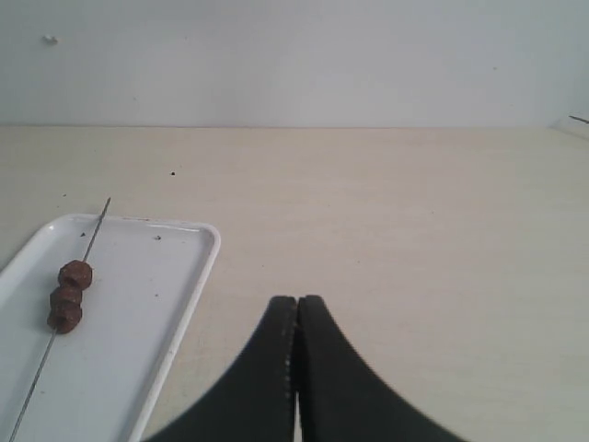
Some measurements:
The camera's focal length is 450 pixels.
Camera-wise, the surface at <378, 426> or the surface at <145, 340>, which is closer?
The surface at <378, 426> is closer.
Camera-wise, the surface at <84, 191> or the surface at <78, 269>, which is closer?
The surface at <78, 269> is closer.
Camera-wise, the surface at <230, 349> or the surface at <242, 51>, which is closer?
The surface at <230, 349> is closer.
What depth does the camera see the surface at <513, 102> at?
Approximately 22.2 inches.
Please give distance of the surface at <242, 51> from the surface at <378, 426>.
Somewhere around 21.6 inches.
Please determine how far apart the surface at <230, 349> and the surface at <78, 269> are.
Around 6.2 inches, point to point.
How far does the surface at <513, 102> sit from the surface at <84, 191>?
Close to 20.8 inches.
